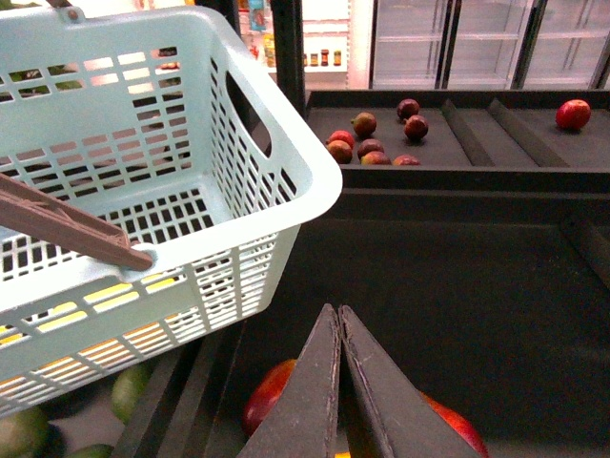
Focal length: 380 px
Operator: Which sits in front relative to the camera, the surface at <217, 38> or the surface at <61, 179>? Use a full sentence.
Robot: The surface at <217, 38> and the surface at <61, 179> differ in depth, and the closer of them is the surface at <217, 38>.
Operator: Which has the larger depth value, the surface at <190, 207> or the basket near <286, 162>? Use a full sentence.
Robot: Between the surface at <190, 207> and the basket near <286, 162>, the one lying at greater depth is the surface at <190, 207>.
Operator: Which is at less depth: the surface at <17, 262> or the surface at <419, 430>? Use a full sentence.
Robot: Checking the surface at <17, 262> against the surface at <419, 430>, the one with less depth is the surface at <419, 430>.
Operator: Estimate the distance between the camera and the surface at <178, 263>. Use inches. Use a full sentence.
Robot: From where the picture was taken, the surface at <178, 263> is about 7.3 inches away.
